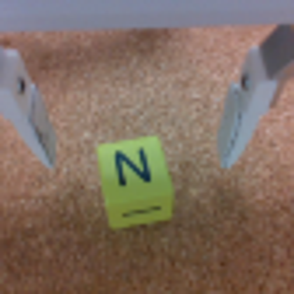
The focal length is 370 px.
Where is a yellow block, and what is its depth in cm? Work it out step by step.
Pixel: (138, 187)
Opposite edges: (129, 140), (144, 223)
Apparent size = sqrt((144 - 129)^2 + (223 - 140)^2) = 84 px
Actual size: about 4.5 cm
Distance = focal length * actual size / apparent size = 370 * 4.5 / 84 = 19.8 cm
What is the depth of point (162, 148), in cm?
23.5
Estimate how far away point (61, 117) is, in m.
0.248
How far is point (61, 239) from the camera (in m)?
0.203
